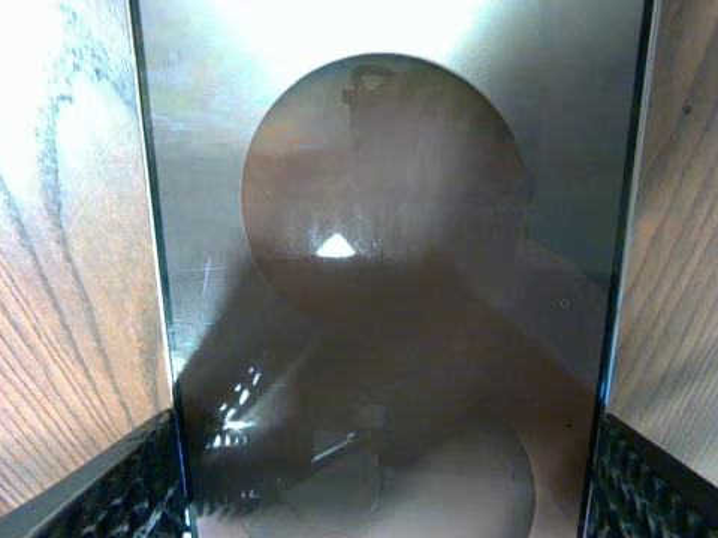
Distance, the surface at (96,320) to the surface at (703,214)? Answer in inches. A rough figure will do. 12 in
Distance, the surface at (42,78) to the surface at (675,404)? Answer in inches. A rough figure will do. 16 in
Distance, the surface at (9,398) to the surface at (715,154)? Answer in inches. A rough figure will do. 15 in
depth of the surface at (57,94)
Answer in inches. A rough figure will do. 7 in
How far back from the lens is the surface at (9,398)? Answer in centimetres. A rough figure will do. 27 cm
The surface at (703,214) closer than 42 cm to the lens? yes
